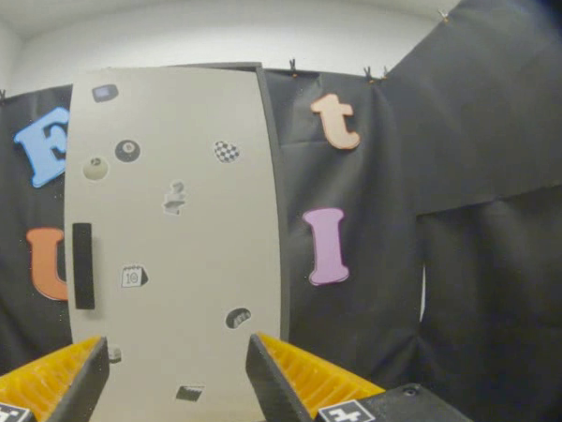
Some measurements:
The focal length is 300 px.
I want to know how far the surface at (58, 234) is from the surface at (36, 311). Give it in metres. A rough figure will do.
0.36 m
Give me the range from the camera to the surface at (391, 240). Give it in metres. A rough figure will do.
1.09 m
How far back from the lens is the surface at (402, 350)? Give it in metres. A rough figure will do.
1.04 m
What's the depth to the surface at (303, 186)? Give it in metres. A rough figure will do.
1.07 m
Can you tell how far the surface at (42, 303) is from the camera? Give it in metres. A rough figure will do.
0.79 m
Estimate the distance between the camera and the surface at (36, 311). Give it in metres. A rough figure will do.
0.77 m
